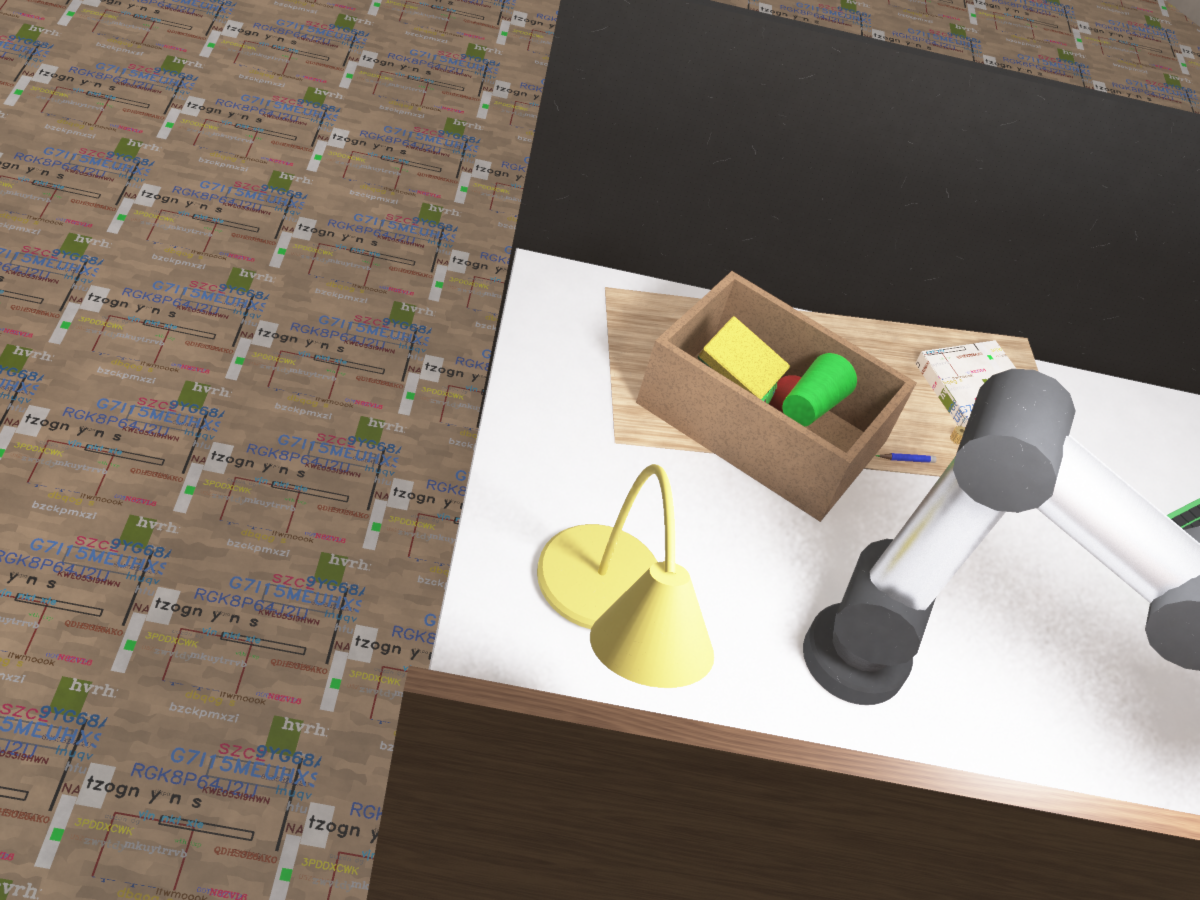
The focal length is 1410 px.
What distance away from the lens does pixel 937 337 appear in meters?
2.160

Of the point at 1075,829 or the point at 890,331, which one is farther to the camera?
the point at 890,331

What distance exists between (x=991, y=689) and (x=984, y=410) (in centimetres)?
49.0

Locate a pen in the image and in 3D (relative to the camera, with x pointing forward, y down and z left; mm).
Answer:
[909, 457], at (1960, 10, -430)

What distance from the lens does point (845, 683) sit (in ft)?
5.437

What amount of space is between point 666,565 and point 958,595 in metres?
0.614

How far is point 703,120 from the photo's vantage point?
7.573 feet

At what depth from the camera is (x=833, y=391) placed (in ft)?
6.113

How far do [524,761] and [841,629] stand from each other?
0.713 meters

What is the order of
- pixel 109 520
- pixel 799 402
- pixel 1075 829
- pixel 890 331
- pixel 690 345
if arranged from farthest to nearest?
1. pixel 109 520
2. pixel 890 331
3. pixel 690 345
4. pixel 799 402
5. pixel 1075 829

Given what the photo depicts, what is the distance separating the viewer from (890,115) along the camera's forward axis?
226.9 centimetres

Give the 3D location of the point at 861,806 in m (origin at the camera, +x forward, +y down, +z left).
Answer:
(0.984, 0.248, -0.182)

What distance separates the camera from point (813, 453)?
179.9cm

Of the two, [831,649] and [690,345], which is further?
[690,345]

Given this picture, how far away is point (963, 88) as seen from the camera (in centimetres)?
222.2

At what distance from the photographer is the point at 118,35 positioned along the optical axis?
3.528 meters

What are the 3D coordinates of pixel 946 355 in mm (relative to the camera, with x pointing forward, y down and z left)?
(2095, -140, -514)

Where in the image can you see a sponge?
[743, 358]

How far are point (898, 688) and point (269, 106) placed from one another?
2407 millimetres
